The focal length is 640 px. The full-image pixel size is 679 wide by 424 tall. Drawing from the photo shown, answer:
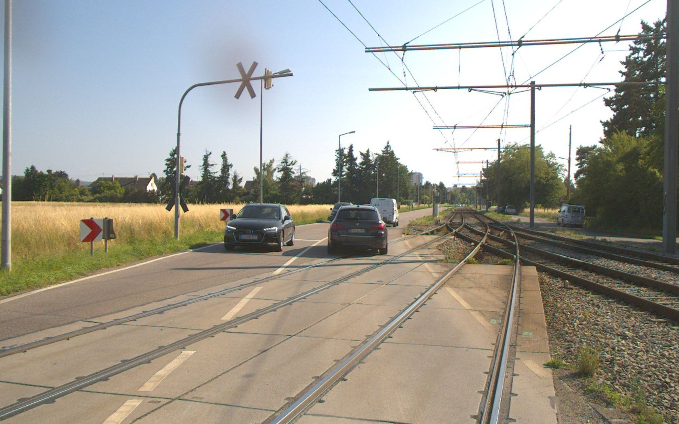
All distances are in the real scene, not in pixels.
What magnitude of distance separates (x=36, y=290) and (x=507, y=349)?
757 cm

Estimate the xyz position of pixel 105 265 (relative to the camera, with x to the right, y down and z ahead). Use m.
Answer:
(-5.10, 1.12, 14.10)

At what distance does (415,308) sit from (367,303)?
0.76 meters

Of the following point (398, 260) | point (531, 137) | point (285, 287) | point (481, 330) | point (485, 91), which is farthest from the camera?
point (531, 137)

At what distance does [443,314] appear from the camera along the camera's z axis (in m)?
8.90

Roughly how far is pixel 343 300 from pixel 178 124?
13.9 meters

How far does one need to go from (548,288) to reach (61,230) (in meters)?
12.3

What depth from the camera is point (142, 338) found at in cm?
730

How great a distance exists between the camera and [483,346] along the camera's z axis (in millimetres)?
6991

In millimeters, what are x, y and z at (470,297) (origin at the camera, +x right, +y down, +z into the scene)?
(2143, 1344, 10492)

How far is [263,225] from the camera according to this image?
20240 millimetres

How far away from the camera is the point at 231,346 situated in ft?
22.8

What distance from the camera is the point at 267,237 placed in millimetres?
20139

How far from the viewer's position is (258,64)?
21787 millimetres

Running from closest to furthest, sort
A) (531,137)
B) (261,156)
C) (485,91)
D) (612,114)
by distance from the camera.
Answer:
(485,91), (261,156), (531,137), (612,114)

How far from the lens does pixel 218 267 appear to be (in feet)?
49.0

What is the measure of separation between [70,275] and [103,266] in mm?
1739

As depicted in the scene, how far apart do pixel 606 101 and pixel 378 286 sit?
7063 centimetres

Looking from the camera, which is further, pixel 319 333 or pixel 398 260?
pixel 398 260

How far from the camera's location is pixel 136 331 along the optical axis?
7.74 meters

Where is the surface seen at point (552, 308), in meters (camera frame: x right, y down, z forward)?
(3.18, 1.38, 9.53)

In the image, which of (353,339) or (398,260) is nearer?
(353,339)

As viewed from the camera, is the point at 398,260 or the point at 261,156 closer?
the point at 398,260
